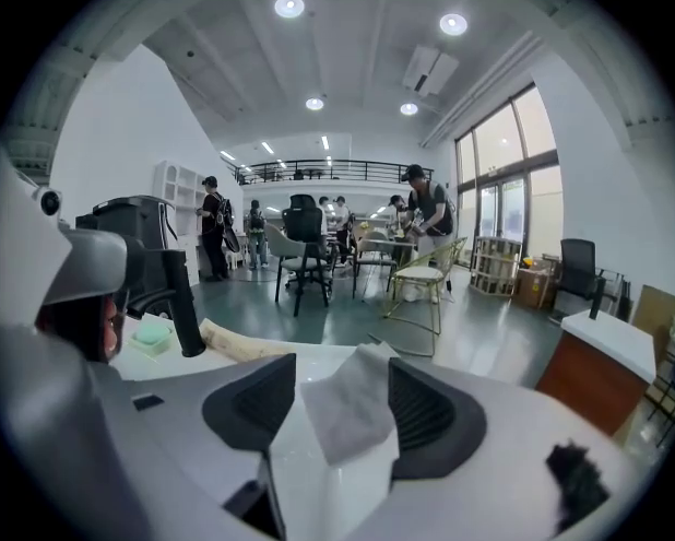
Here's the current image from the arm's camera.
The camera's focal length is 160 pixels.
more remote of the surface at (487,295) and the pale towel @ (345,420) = surface at (487,295)
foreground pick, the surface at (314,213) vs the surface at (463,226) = surface at (314,213)
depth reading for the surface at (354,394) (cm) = 16
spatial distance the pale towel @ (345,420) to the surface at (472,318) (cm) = 180
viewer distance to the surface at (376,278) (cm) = 278
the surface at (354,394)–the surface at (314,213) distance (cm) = 171
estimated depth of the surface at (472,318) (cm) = 131
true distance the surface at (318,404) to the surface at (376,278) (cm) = 271
